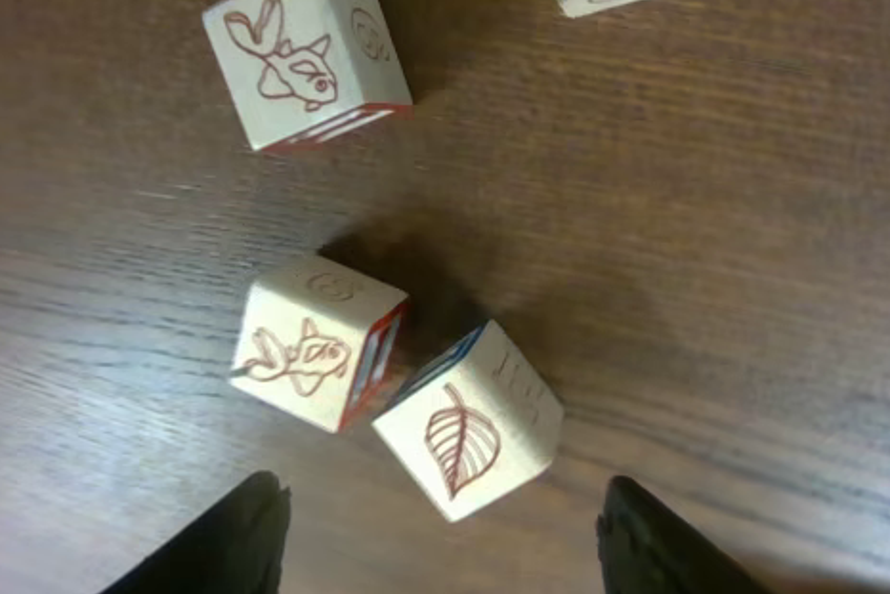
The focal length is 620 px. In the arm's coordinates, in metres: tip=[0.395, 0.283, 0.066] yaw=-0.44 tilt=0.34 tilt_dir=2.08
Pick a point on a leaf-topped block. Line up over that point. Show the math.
Leaf-topped block: at (468, 423)
Where the gripper would land: (496, 393)
Error right in the image ≈ -0.006 m
Error up in the image ≈ -0.007 m
Image right, in the arm's axes = (cos(yaw), sin(yaw)) = (cos(-0.44), sin(-0.44)) = (0.905, -0.426)
Image up, in the arm's axes = (-sin(yaw), cos(yaw)) = (0.426, 0.905)
Move = error right · image right + error up · image up = -0.006 · (0.905, -0.426) + (-0.007) · (0.426, 0.905) = (-0.008, -0.004) m
Target = tip + move = (0.395, 0.283) + (-0.008, -0.004) = (0.387, 0.279) m
Distance to move = √((-0.008)² + (-0.004)²) = 0.009 m
Lined up before moving (within 0.02 m)? 0.009 < 0.02, so yes
